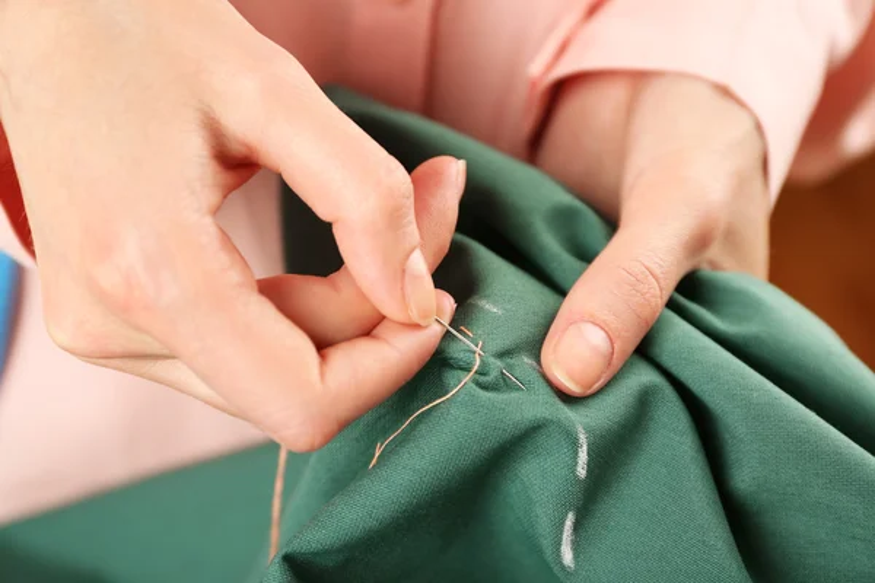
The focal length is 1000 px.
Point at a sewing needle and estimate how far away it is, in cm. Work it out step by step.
Location: (476, 350)
Edges: (435, 317), (524, 388)
Size in the image = √((524 - 435)² + (388 - 317)²) = 114 px
Actual size ≈ 2.7 cm
Depth = focal length × actual size / size in the image = 1000 × 2.7 / 114 = 23.7 cm
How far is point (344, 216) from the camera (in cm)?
21.5
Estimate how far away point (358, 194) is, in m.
0.212
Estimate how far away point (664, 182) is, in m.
0.291
